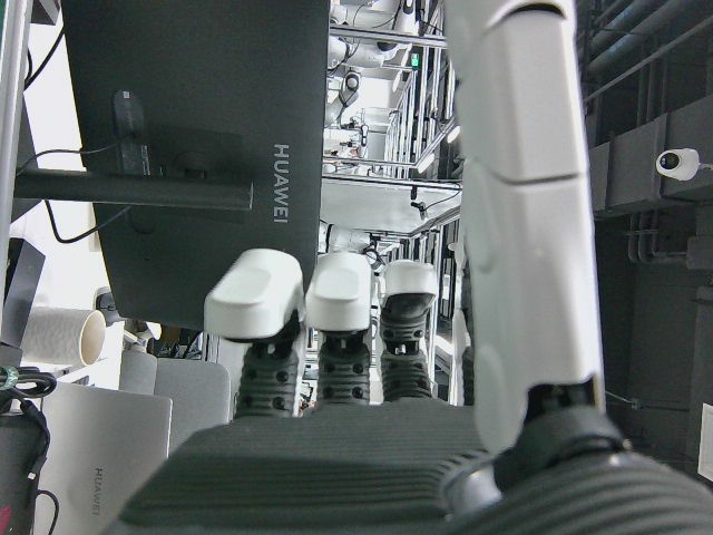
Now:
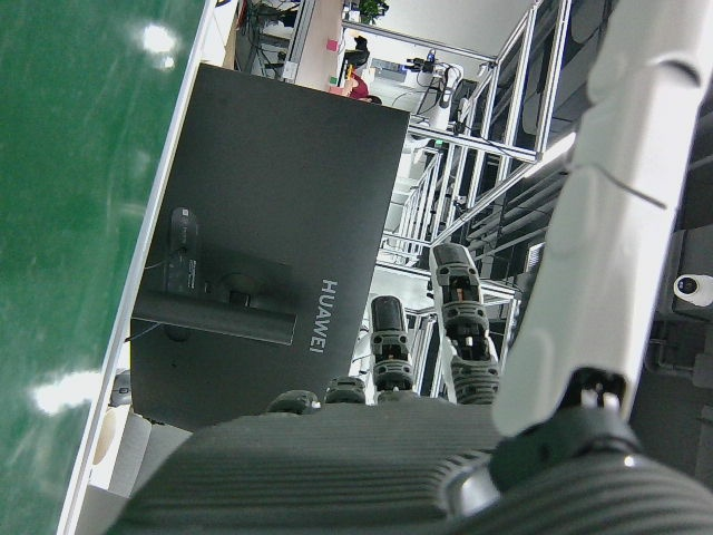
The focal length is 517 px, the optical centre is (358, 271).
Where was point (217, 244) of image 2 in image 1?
[164, 124]
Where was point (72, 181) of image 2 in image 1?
out of view
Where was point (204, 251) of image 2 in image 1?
[152, 133]
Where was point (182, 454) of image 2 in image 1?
on the gripper
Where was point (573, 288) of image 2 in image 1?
moved
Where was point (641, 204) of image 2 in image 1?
moved
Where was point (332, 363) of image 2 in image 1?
[299, 231]
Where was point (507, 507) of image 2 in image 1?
on the gripper
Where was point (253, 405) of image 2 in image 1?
hidden
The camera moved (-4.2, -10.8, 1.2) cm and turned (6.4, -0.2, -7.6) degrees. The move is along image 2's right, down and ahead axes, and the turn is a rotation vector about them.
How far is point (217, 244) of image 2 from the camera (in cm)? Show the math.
Match in image 1: (164, 124)
Lens distortion: small
With the camera's turn undone = (164, 124) rotated by (-6.4, 0.2, 7.6) degrees = (188, 161)
Parallax in y = 161 - 244 = -83 px
Pixels from centre = 161 - 271 = -110 px
Depth = (focal length · move down - pixels from centre · move ahead) / parallax = (517 · (-10.8) - (-110) · 1.2) / (-83) = (-5583.6 - (-132)) / (-83) = -5451.6 / (-83) = 65.7 cm
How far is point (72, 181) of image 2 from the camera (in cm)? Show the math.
Match in image 1: out of view, so can't triangulate
Depth ≈ 16.9 cm
